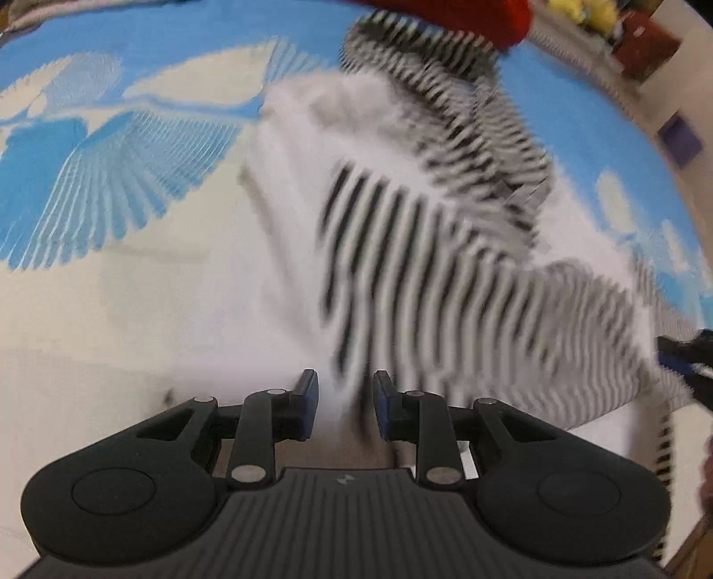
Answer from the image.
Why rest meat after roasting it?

Resting lets the juices settle so the meat stays moist when it is cut.

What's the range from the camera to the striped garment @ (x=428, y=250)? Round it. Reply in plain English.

23 cm from the camera.

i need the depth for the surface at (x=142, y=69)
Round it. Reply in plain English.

Roughly 24 cm from the viewpoint.

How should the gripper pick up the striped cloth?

Pinch a raised fold of the fabric and lift it gently.

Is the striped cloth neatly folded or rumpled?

It is lying rumpled and loose.

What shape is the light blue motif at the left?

Like a fan or leaf

